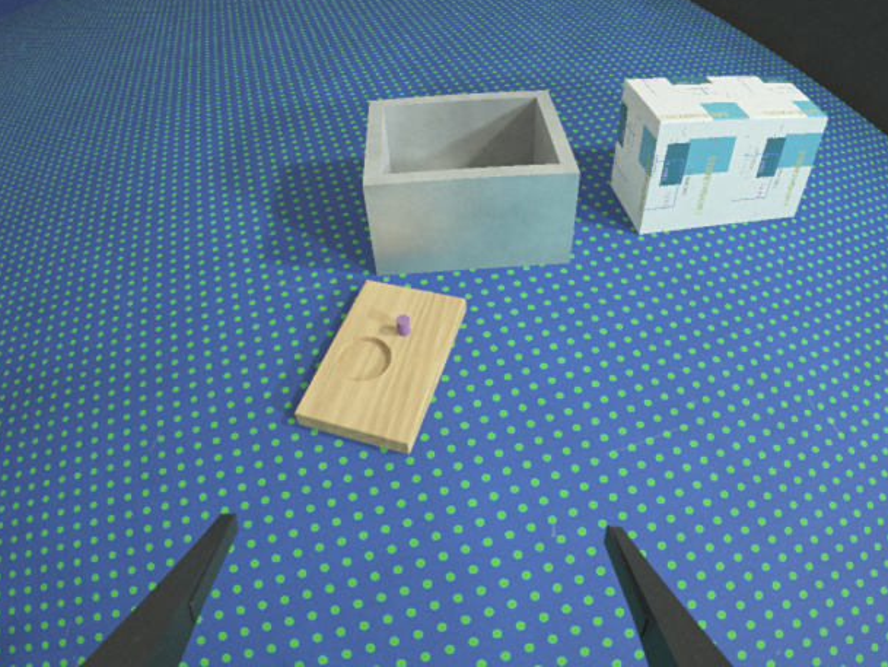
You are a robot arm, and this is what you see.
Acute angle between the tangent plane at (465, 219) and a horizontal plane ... 90 deg
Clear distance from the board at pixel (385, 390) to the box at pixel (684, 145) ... 13 cm
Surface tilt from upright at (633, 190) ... 0 deg
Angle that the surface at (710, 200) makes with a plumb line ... 0 deg
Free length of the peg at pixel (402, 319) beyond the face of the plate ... 1 cm
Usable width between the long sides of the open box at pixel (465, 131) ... 8 cm
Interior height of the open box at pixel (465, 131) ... 6 cm
